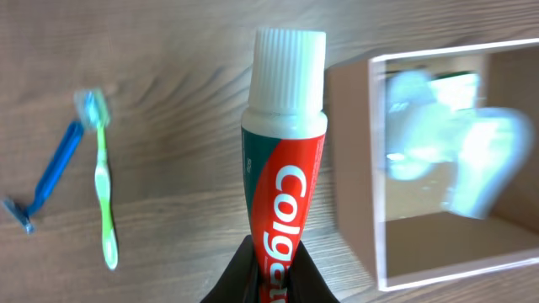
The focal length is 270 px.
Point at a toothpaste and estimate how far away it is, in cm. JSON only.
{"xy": [283, 119], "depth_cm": 6.3}
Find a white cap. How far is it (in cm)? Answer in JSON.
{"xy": [287, 80], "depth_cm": 6.2}
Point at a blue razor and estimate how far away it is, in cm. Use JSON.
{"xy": [21, 213], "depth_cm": 27.4}
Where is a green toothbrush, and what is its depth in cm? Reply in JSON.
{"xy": [93, 110], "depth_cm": 26.3}
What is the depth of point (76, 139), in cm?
26.2
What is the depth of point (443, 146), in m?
0.176
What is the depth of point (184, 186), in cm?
29.0
